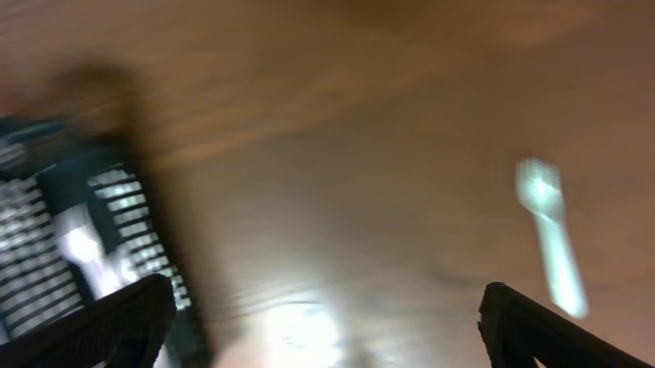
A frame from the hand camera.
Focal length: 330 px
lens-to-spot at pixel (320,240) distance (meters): 0.342
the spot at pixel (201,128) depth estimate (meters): 0.334
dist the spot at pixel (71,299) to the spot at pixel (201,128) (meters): 0.223
